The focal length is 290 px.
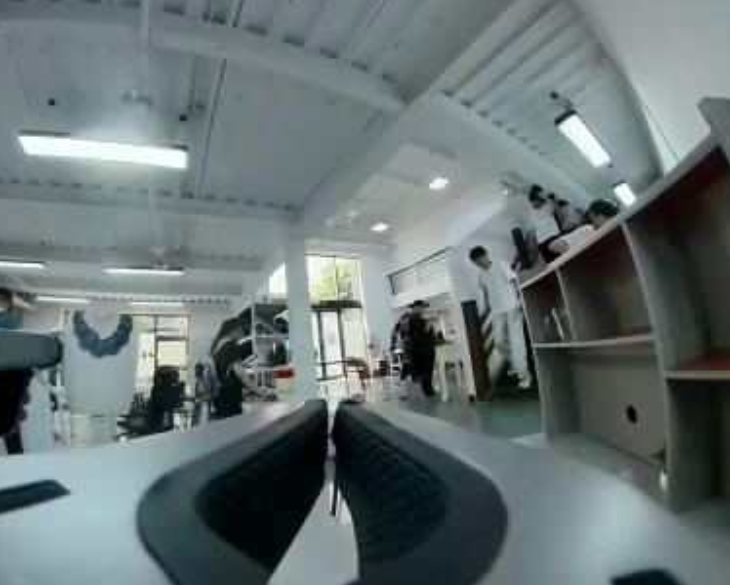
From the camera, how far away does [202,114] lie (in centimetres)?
173.8

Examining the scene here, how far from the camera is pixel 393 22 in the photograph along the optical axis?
4.382 feet

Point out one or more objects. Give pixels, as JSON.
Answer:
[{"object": "shelf", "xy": [688, 314]}]

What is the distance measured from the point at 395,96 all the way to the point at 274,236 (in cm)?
276.5

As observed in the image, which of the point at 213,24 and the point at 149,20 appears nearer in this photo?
the point at 149,20

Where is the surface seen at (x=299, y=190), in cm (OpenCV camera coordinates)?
(-70.6, -111.0, 302.6)

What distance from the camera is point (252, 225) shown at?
11.042ft

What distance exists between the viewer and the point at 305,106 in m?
1.896

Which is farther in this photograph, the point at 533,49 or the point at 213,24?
the point at 533,49

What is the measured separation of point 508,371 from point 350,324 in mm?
2776

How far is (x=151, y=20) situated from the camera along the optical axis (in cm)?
89.7

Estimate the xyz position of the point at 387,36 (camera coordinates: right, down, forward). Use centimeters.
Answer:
(17.4, -156.4, 142.4)

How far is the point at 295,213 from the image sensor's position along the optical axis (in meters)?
3.461

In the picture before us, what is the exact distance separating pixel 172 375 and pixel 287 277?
73.34 inches

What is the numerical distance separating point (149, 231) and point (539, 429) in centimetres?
486.2

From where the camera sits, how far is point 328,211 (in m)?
3.122

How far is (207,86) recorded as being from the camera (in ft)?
4.993
